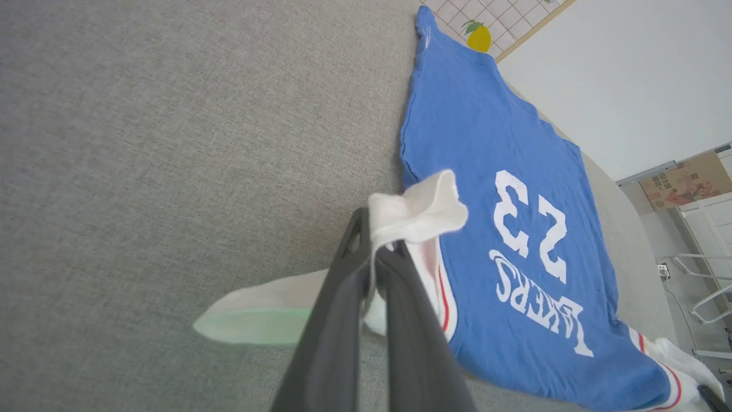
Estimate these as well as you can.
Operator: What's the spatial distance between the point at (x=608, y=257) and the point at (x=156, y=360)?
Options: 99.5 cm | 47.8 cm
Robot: 47.8 cm
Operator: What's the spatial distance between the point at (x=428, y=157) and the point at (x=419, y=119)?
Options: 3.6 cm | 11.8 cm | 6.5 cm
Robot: 3.6 cm
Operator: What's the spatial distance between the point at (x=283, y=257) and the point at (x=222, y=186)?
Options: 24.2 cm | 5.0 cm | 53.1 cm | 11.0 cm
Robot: 5.0 cm
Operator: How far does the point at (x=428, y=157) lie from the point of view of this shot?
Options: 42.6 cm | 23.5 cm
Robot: 23.5 cm
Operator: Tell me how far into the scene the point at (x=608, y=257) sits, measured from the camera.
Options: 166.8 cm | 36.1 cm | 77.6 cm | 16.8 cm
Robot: 36.1 cm
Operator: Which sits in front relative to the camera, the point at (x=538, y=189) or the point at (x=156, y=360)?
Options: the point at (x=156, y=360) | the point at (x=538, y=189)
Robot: the point at (x=156, y=360)
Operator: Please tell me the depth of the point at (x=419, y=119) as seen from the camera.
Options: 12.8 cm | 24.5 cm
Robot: 24.5 cm
